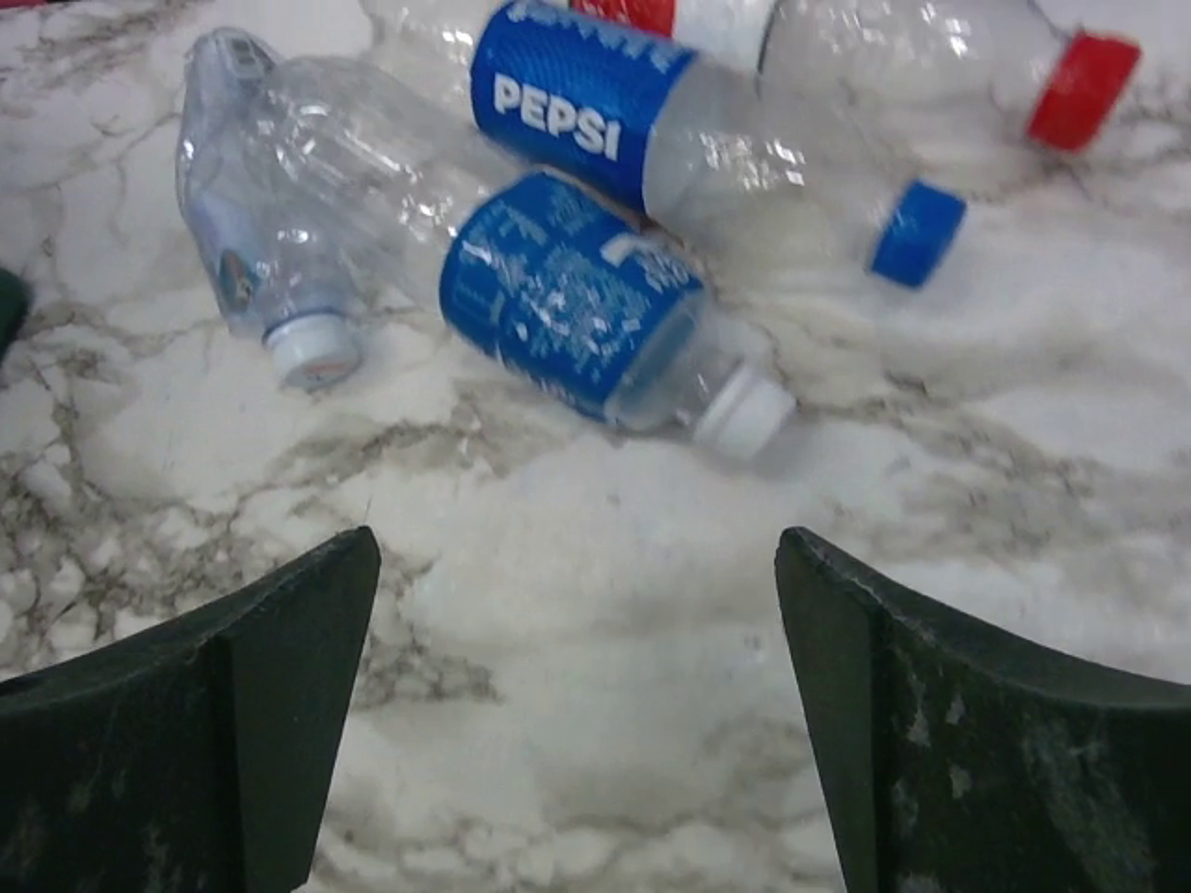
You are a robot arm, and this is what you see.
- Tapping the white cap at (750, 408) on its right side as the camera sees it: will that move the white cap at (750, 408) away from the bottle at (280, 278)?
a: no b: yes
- a
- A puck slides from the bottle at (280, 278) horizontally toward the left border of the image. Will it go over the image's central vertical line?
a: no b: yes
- a
